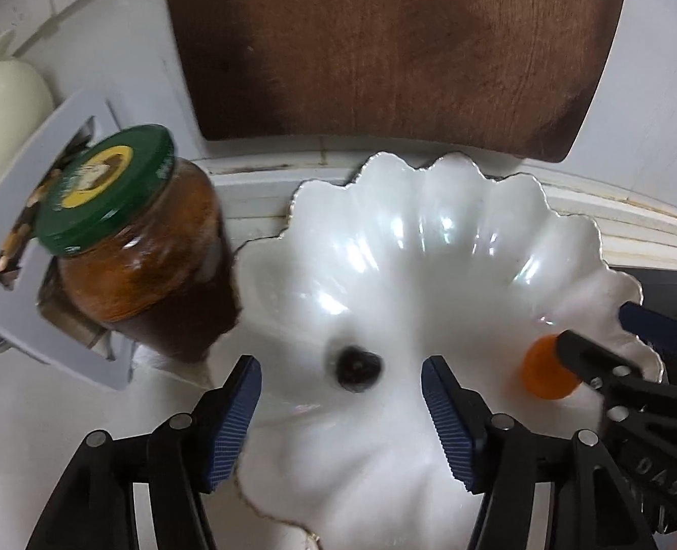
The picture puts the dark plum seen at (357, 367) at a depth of 18cm.
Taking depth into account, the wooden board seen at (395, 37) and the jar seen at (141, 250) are 17cm apart.
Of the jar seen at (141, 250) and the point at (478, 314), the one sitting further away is the point at (478, 314).
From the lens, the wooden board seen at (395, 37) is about 13cm away.
